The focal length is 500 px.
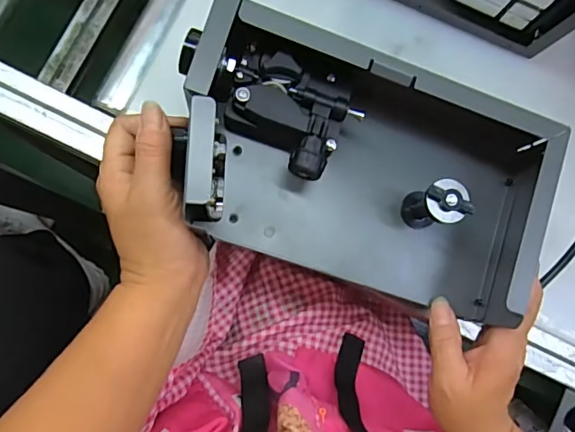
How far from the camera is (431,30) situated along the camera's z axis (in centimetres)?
48.3

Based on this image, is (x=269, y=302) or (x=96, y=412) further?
(x=269, y=302)

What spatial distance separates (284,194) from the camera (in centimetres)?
37.3

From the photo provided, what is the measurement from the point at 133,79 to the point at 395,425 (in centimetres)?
40.6

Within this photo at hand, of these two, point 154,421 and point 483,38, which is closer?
point 154,421

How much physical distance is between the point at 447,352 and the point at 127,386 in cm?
22.1

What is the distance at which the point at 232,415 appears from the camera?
0.423 m

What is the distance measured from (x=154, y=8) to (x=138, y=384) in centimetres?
34.2

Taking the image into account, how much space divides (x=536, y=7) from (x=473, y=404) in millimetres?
347

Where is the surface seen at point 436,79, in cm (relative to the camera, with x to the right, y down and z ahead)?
(9.9, -9.0, 32.6)

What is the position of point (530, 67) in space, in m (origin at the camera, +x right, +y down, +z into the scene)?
(0.248, -0.151, 0.493)

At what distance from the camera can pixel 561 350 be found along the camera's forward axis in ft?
1.552

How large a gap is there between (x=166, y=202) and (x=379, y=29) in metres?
0.282

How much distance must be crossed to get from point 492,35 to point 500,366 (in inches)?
12.86

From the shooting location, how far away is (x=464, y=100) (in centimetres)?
33.0

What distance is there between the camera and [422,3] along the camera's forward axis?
483mm

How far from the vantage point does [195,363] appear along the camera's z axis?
45.5cm

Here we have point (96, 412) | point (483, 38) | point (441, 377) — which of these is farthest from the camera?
point (483, 38)

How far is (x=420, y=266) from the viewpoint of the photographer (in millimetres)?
382

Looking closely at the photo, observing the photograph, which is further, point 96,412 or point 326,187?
point 326,187

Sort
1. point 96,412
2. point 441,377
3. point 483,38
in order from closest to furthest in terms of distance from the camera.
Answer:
point 96,412
point 441,377
point 483,38

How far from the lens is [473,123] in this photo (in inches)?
15.64

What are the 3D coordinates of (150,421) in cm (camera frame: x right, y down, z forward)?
(-10.5, 15.9, 39.1)
